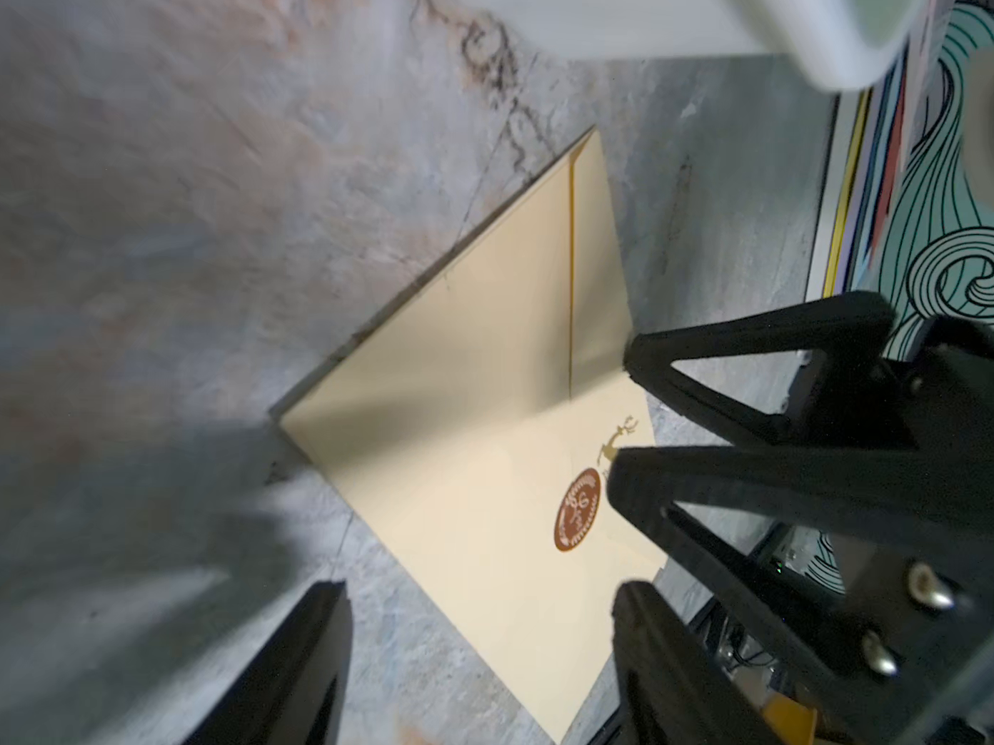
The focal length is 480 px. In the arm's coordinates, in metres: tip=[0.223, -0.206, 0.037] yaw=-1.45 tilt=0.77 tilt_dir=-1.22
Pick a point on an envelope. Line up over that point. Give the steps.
Envelope: at (464, 429)
Going straight down, the gripper lands at: (392, 519)
Offset right in the image ~ 0.023 m
Offset up in the image ~ 0.014 m
Image right, in the arm's axes = (cos(yaw), sin(yaw)) = (cos(-1.45), sin(-1.45)) = (0.121, -0.993)
Image up, in the arm's axes = (-sin(yaw), cos(yaw)) = (0.993, 0.121)
Move = offset right * image right + offset up * image up = 0.023 * (0.121, -0.993) + 0.014 * (0.993, 0.121) = (0.017, -0.021) m
New position = tip + move = (0.223, -0.206) + (0.017, -0.021) = (0.240, -0.227) m
Length of the move = sqrt(0.017**2 + (-0.021)**2) = 0.027 m
Lined up before moving (within 0.02 m)? 0.027 >= 0.02, so no
